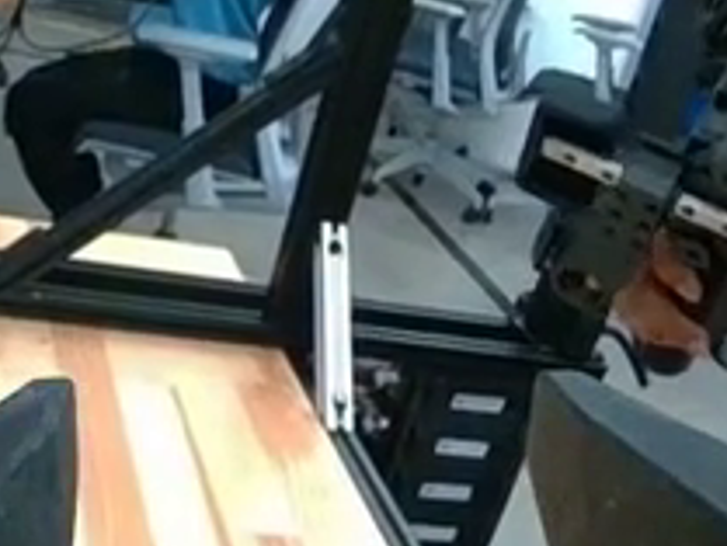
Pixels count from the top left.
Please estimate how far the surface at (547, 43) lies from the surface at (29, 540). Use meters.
approx. 4.31 m
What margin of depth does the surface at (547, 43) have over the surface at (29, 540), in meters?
approx. 4.17 m
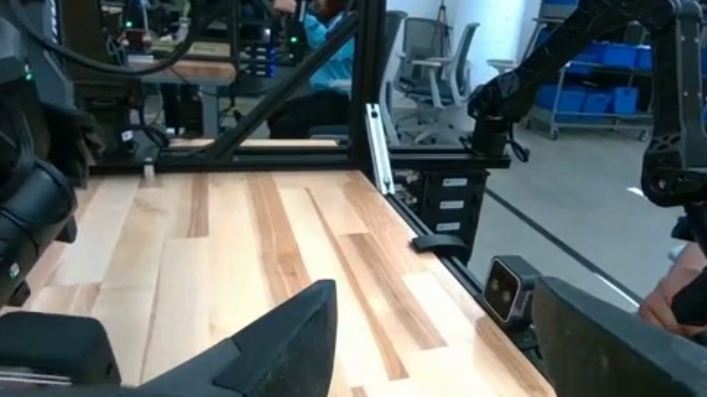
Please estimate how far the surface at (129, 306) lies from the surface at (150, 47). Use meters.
approx. 1.77 m
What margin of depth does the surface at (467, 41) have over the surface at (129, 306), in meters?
approx. 3.47 m
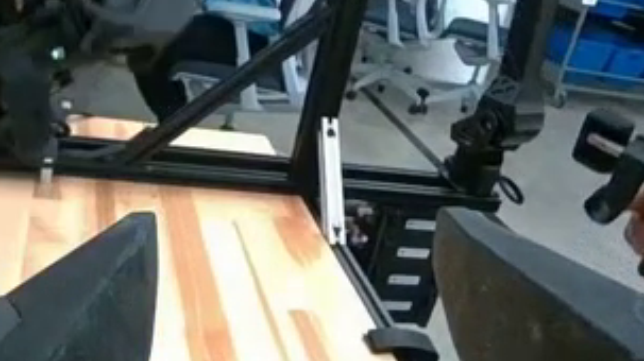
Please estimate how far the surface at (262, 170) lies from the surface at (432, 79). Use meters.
approx. 3.62 m
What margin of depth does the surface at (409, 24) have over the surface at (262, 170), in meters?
approx. 3.34 m
